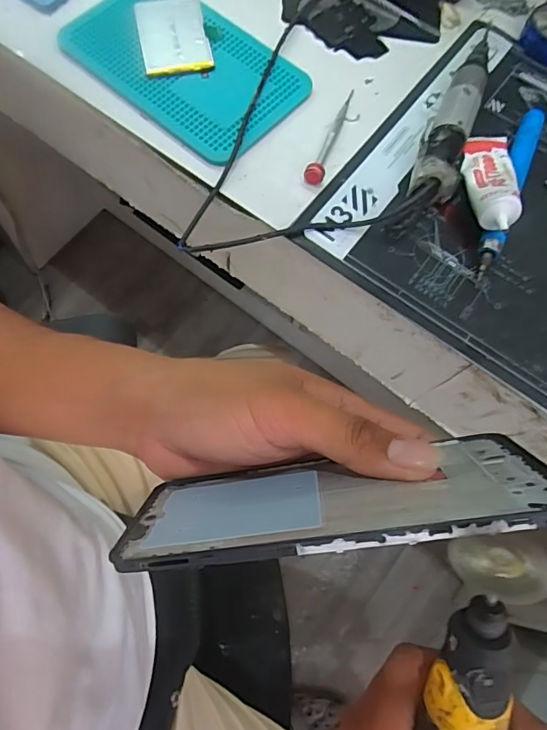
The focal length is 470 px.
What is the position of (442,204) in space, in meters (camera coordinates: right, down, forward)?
(0.141, -0.135, 0.443)

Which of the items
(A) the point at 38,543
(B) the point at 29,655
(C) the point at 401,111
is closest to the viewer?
(B) the point at 29,655

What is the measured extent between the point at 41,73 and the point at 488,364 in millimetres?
484

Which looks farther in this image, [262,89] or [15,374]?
[262,89]

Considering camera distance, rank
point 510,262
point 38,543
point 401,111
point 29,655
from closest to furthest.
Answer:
point 29,655 < point 38,543 < point 510,262 < point 401,111

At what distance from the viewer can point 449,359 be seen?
409 millimetres

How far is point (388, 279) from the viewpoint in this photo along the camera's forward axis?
0.417 metres

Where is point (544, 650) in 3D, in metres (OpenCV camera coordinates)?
(0.537, 0.581, 0.978)

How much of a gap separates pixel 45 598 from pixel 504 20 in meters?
0.663

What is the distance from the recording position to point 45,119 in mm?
514

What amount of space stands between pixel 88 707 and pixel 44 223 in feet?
3.869

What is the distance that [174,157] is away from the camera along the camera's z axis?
1.433 ft

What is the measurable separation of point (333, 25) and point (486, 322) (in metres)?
0.345

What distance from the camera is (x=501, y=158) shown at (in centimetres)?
45.0

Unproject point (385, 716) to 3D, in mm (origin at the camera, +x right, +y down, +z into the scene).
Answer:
(42, 138, 180)

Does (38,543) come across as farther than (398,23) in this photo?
No

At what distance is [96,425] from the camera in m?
0.246

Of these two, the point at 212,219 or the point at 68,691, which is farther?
the point at 212,219

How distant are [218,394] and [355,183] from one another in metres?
0.310

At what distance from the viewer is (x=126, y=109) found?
0.448 metres

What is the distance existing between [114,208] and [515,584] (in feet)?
3.994

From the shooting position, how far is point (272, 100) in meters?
0.465

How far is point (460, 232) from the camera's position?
1.429ft
